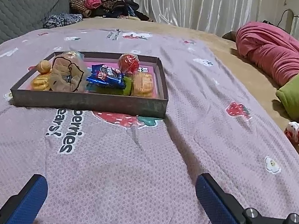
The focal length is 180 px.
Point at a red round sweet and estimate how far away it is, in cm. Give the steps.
Location: (129, 63)
Opposite edges: (117, 64), (139, 64)
Span in pixels = 139 - 117 = 22 px
Actual span ~ 5.0 cm
Distance = focal length * actual span / span in pixels = 180 * 5.0 / 22 = 40.9 cm
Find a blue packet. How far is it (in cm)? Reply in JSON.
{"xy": [107, 77], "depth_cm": 32.3}
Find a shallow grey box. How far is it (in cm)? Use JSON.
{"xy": [92, 102], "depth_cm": 30.5}
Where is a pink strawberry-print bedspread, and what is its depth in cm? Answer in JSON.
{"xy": [124, 153], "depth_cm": 22.4}
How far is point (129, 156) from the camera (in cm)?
22.1
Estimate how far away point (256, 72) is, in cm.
60.7
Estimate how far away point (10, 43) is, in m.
0.662
